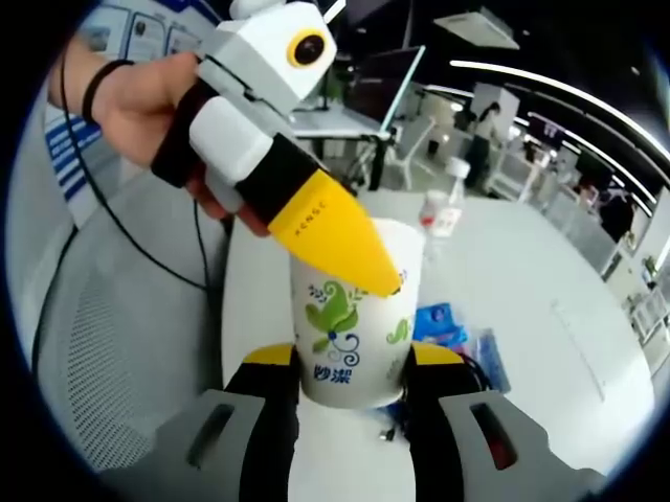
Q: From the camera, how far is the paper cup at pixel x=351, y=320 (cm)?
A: 7.9 centimeters
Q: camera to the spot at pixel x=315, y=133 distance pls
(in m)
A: 0.407 meters
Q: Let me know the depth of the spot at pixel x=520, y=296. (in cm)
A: 31.2 centimeters
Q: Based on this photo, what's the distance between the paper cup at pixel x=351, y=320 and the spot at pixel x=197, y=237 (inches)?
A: 11.9 inches
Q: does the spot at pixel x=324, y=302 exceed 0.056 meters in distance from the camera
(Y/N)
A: Y
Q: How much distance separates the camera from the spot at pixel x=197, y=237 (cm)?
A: 27.9 centimeters
